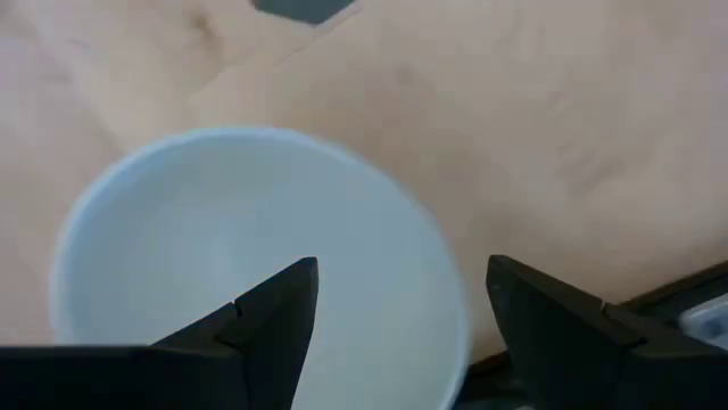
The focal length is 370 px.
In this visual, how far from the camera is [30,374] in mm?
36

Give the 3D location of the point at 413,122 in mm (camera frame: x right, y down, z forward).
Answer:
(23, -40, 176)

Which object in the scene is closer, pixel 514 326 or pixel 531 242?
pixel 514 326

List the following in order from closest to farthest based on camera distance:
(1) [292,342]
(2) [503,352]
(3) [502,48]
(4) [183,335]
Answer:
(4) [183,335]
(1) [292,342]
(3) [502,48]
(2) [503,352]

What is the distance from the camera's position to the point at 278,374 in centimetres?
7.4

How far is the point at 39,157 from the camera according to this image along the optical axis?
0.651 feet

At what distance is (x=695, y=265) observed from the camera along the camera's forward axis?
18.5 centimetres

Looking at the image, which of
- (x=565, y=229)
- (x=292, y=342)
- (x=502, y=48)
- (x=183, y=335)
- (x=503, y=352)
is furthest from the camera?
(x=503, y=352)

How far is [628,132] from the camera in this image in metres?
0.169

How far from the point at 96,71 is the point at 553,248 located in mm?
247

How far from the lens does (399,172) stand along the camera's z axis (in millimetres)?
184

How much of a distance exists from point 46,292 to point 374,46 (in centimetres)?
24.3

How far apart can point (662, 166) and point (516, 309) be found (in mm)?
141

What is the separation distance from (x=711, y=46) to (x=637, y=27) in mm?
32

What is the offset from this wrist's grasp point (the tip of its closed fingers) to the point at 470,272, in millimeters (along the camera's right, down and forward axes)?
(45, 16, 87)

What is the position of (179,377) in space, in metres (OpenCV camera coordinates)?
(-0.022, 0.020, 0.042)

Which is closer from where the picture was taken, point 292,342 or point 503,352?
point 292,342

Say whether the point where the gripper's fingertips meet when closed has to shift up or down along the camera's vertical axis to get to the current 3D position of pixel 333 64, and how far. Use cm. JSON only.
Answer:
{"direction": "up", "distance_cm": 8.5}

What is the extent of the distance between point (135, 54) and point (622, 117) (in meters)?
0.232

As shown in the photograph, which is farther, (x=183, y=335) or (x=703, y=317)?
(x=703, y=317)

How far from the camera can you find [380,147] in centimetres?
18.1

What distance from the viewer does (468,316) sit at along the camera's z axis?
0.202 meters

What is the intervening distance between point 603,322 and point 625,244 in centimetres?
14.9

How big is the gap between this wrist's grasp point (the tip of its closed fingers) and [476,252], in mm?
96

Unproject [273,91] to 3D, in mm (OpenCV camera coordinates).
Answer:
(-44, -56, 178)

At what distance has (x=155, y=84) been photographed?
18.2cm

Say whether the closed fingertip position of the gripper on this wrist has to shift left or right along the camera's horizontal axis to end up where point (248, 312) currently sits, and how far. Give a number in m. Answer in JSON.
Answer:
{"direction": "left", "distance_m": 0.033}
